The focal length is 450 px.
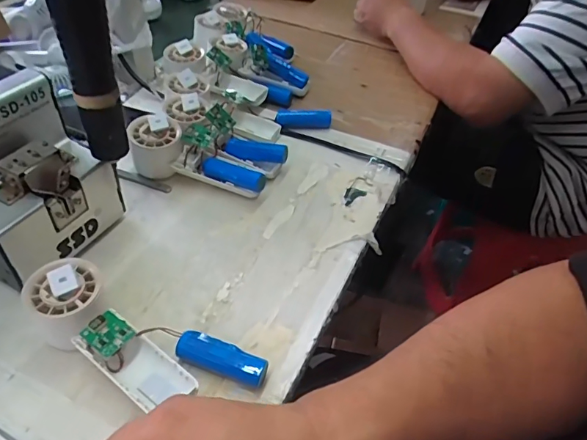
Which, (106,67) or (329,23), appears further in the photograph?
(329,23)

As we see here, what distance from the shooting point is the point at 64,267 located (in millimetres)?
346

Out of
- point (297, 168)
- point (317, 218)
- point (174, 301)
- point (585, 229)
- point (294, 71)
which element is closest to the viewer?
point (174, 301)

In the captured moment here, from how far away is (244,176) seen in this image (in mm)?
493

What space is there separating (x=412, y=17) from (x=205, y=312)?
629 millimetres

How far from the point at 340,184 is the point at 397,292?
75.7cm

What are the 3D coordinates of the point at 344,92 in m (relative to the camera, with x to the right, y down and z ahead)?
(0.077, -0.193, 0.687)

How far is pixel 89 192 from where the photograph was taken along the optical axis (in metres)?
0.417

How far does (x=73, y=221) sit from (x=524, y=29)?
1.913ft

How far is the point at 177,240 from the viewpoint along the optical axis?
0.454 meters

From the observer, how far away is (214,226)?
0.465 meters

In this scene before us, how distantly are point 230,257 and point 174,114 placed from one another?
196mm

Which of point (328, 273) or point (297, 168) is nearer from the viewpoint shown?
point (328, 273)

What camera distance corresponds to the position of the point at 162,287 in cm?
41.6

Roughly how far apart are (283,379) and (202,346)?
0.069 meters

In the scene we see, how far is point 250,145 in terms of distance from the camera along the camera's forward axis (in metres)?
0.532

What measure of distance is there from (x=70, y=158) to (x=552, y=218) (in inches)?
30.28

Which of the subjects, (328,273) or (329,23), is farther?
(329,23)

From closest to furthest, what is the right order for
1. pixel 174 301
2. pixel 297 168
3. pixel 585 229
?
pixel 174 301 → pixel 297 168 → pixel 585 229

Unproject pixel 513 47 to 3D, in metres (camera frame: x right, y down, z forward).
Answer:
(0.283, -0.222, 0.588)

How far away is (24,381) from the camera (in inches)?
13.50

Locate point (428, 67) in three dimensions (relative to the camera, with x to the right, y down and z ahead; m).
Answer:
(0.205, -0.230, 0.689)

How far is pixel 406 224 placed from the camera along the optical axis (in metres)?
1.525
